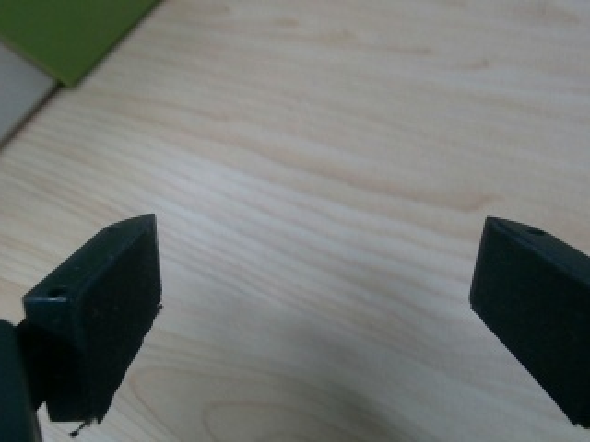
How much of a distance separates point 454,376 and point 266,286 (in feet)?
0.25

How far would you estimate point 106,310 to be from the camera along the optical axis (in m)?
0.07

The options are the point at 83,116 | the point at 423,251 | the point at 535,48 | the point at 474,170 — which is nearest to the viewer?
the point at 423,251

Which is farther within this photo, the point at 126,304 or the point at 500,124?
the point at 500,124

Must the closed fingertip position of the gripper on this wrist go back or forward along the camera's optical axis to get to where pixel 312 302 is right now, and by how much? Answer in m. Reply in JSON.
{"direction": "forward", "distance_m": 0.044}

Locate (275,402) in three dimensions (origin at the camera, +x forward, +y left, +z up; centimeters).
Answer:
(13.8, 0.7, -6.3)

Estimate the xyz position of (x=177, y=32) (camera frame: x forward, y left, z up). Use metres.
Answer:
(0.254, 0.076, 0.122)

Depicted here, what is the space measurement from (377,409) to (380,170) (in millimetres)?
104

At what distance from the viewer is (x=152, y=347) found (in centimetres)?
14.7

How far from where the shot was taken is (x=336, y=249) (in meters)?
0.17

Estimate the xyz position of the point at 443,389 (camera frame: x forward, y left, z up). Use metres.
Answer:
(0.140, -0.051, -0.058)

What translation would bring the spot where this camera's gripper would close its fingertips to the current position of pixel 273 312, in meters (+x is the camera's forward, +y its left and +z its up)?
(0.042, 0.012, -0.029)

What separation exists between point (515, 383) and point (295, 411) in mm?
77

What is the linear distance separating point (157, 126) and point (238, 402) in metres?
0.14

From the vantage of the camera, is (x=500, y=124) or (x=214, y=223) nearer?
(x=214, y=223)

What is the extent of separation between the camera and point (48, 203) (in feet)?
0.60

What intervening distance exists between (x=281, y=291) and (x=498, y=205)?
0.10 m

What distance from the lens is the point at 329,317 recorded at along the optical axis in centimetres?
15.4

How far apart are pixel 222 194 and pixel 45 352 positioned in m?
0.13

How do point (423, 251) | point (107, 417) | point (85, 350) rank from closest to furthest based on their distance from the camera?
point (85, 350), point (107, 417), point (423, 251)

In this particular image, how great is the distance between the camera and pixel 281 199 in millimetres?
182

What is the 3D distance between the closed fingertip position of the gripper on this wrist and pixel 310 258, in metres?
0.06

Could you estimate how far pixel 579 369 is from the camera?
2.70 inches

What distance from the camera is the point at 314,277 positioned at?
0.533 ft

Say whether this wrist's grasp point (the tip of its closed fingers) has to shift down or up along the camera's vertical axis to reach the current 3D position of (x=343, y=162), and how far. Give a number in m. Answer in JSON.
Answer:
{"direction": "up", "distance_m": 0.034}

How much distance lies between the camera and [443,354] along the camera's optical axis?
0.15 metres
